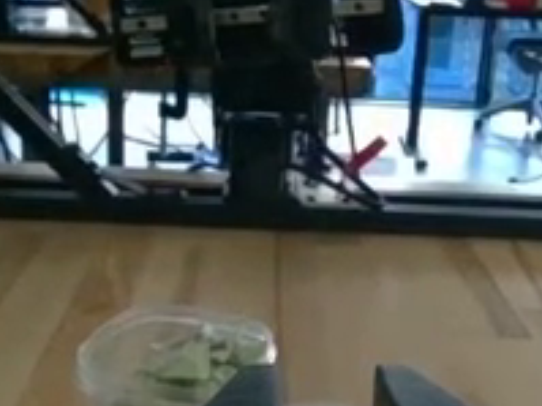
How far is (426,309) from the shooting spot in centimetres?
61.5

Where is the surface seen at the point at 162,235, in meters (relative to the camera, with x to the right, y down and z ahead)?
(-0.091, 0.028, 0.741)

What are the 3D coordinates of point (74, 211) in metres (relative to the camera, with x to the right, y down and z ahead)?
(-0.169, 0.008, 0.767)

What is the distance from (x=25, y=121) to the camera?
0.75 meters

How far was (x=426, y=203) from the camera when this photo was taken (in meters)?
0.82

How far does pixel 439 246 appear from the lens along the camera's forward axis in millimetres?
751

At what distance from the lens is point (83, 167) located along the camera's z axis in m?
0.76

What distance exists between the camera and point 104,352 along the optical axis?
1.358 feet

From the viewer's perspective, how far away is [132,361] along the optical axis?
425 mm

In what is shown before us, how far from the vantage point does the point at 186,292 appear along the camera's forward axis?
24.49 inches

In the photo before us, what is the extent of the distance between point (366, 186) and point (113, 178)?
8.78 inches

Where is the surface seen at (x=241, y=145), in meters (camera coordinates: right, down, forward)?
(-0.026, -0.047, 0.760)

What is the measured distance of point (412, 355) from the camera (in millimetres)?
541

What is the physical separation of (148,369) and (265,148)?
38.8 cm
